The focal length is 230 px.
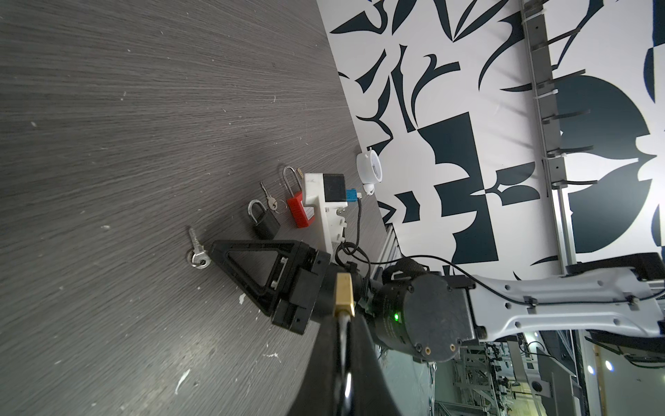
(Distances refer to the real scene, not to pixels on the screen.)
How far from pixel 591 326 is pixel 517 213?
48.8cm

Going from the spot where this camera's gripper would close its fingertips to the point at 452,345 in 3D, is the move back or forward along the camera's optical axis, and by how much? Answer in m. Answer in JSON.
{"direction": "forward", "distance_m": 0.079}

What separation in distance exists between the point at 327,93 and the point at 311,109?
10.8cm

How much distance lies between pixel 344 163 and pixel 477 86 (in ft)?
1.266

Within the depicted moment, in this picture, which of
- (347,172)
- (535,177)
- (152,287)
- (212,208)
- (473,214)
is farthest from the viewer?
(473,214)

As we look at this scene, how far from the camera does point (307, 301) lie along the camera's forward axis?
0.192 m

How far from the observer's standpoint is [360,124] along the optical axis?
0.725 m

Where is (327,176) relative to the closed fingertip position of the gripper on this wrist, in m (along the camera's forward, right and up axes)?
(0.153, -0.013, 0.073)

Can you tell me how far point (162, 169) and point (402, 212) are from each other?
0.670 meters

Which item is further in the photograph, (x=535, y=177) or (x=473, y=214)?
(x=473, y=214)

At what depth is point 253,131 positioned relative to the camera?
31.3 cm

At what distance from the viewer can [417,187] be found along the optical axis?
0.722 metres

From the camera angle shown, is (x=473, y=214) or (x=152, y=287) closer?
(x=152, y=287)

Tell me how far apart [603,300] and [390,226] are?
561 millimetres

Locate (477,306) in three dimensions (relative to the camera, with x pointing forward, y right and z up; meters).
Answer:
(0.238, 0.140, -0.103)

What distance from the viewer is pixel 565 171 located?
0.552m

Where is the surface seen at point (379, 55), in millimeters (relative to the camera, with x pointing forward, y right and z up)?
(648, 108, 374)

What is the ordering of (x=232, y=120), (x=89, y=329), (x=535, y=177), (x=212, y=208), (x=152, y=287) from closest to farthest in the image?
1. (x=89, y=329)
2. (x=152, y=287)
3. (x=212, y=208)
4. (x=232, y=120)
5. (x=535, y=177)

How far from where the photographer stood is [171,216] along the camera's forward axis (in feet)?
0.671

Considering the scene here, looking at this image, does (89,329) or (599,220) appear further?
(599,220)

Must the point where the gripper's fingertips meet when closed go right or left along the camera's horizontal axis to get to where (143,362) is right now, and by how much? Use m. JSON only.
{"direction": "left", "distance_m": 0.144}

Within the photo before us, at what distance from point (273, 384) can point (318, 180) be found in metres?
0.221

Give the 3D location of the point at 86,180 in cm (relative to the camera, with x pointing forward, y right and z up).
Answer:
(16.2, -17.8, 1.2)

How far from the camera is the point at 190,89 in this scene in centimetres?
24.4

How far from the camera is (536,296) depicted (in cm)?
24.3

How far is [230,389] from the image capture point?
22.0 cm

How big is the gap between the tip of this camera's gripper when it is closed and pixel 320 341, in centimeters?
2.0
